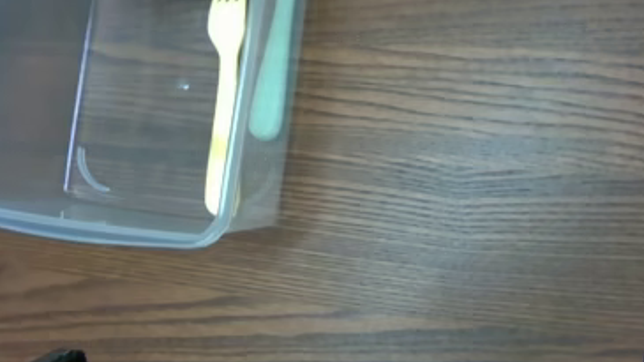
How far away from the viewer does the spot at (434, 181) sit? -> 339 mm
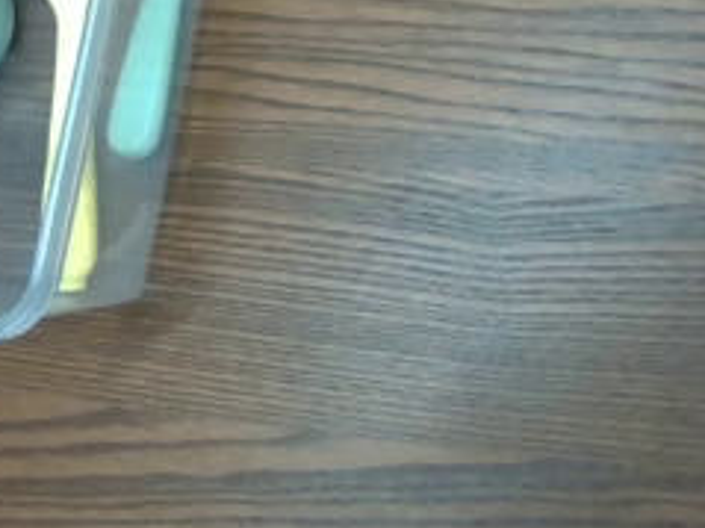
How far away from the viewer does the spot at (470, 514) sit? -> 336 mm
